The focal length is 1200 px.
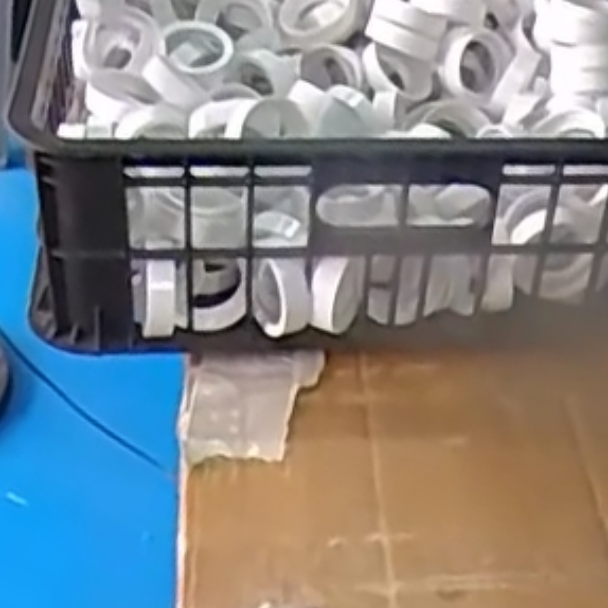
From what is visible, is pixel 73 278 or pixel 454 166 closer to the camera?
pixel 454 166

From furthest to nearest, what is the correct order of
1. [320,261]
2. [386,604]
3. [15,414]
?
[15,414] → [320,261] → [386,604]

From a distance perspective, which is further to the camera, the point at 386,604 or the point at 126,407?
the point at 126,407

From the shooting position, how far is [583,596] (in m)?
0.55

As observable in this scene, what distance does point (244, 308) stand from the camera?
0.67 m

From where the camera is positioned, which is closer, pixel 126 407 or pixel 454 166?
pixel 454 166

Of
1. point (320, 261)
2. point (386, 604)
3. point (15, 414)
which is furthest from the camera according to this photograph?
point (15, 414)

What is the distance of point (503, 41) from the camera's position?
835mm

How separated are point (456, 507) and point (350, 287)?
0.13 meters

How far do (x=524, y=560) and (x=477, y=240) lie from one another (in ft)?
0.57

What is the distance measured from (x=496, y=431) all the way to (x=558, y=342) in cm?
8.7

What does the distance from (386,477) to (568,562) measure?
9.8 cm

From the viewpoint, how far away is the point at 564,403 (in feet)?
2.09

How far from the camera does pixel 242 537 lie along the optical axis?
55.8 cm

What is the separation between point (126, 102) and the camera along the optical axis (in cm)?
73.9

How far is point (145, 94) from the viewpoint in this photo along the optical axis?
74.1cm

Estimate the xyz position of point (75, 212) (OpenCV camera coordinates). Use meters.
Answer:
(-0.114, -0.046, 0.606)

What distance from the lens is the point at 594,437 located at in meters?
0.62

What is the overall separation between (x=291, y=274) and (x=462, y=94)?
0.819 ft

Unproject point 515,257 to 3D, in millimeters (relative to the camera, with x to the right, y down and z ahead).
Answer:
(113, -25, 640)

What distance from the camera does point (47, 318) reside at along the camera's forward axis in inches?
26.21

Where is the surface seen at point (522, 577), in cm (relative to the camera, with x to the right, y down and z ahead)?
(9.9, 12.4, 55.0)

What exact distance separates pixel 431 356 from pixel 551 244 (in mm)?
92
